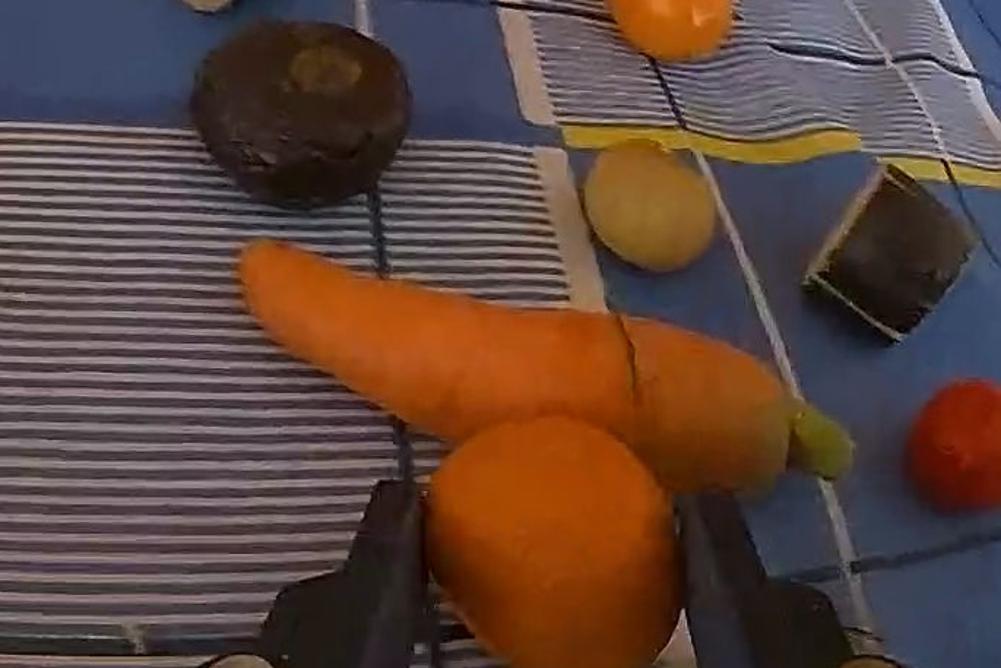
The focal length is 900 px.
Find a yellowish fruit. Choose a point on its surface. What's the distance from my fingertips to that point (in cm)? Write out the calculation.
Where the fingertips would meet: at (546, 503), depth ≈ 13.1 cm
Yellowish fruit: at (648, 203), depth ≈ 18.1 cm
Forward = object depth - fingertip depth = 18.1 - 13.1 = 5.0 cm
Right of the fingertips ≈ 2.0 cm
Down from the fingertips ≈ -4.8 cm
Distance = √(forward² + right² + down²) = √(5.0² + 2.0² + (-4.8)²) = 7.2 cm
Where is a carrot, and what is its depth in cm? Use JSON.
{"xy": [513, 357], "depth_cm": 14.2}
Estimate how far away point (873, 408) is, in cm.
18.5
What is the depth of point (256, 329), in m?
0.153
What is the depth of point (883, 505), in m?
0.170
